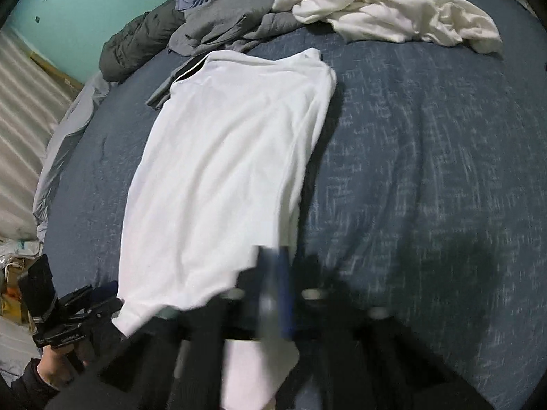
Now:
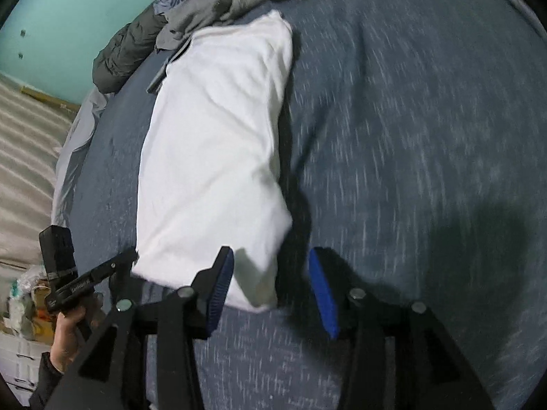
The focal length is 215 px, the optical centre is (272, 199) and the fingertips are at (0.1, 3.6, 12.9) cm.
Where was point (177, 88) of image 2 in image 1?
[179, 117]
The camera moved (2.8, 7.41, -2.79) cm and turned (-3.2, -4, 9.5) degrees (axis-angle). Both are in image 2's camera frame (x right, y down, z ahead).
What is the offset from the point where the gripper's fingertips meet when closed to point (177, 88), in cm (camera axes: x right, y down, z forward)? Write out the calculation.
Match in image 1: (179, 117)
Lens distortion: too large to triangulate
Estimated depth: about 24.7 cm
Right of the camera: about -13.2 cm
Down from the camera: about -15.5 cm
From the fingertips = (right, down, depth) - fingertips = (-13.2, -15.5, 24.7) - (0.1, 3.6, 12.9) = (-13.3, -19.1, 11.8) cm
If I closed now, would that point be between the fingertips? no
